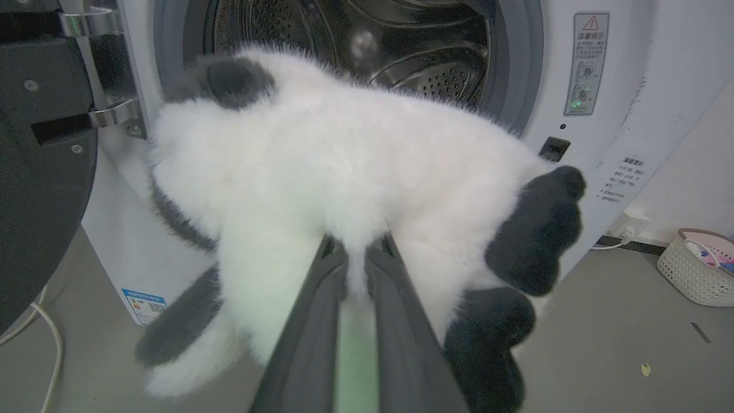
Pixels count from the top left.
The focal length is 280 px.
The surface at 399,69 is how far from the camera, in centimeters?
25.7 centimeters
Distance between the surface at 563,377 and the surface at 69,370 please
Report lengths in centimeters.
94.1 centimeters
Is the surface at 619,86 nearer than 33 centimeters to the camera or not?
Yep
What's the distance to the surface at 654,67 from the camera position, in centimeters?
19.6 centimeters
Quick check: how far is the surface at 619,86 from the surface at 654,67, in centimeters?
2.5 centimeters
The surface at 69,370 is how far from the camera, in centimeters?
43.4 centimeters
